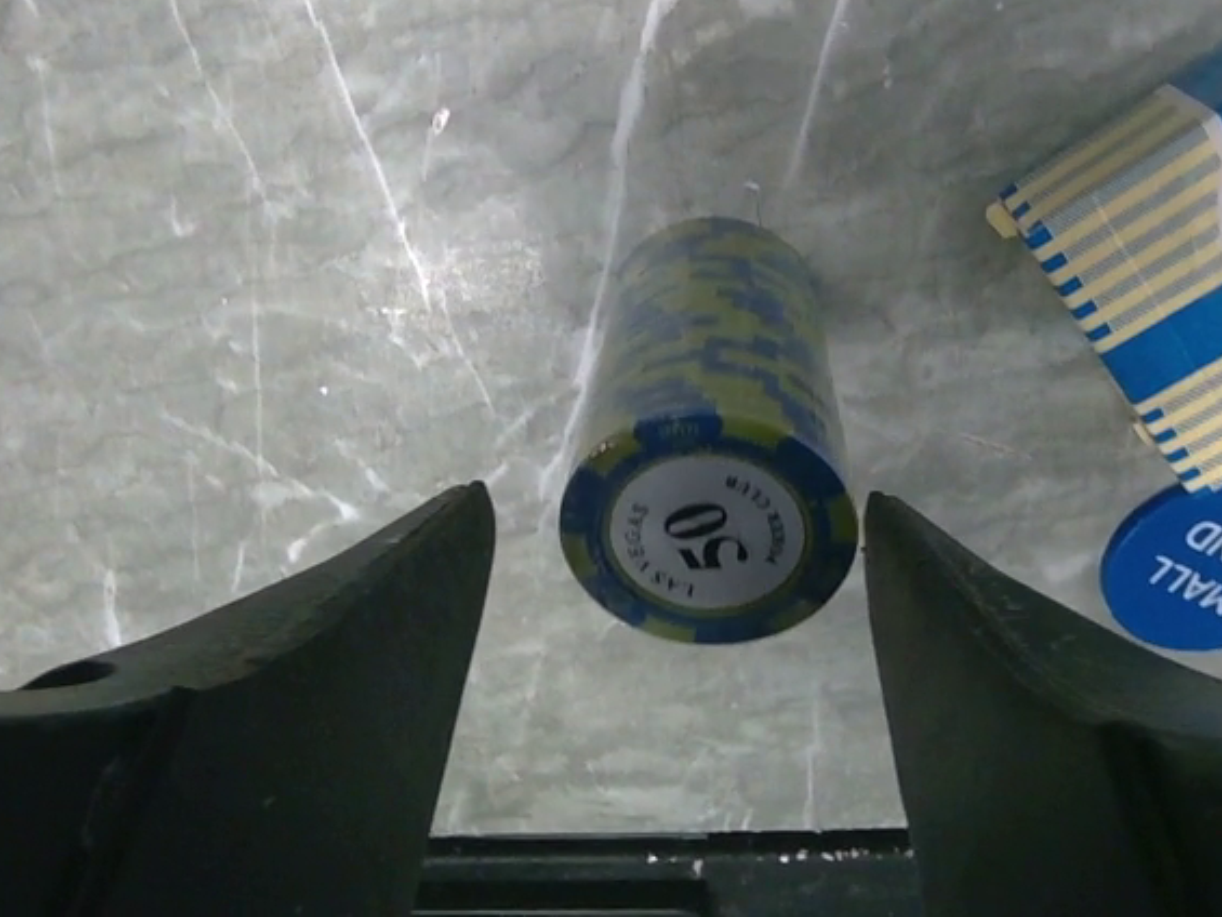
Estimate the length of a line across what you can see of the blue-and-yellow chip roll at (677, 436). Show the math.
True size ≈ 3.5 cm
Opposite edges: (582, 452), (837, 411)
Apparent size = √((837 - 582)² + (452 - 411)²) = 258 px
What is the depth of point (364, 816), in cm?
9.4
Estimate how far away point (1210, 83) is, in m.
0.144
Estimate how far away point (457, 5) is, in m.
0.153
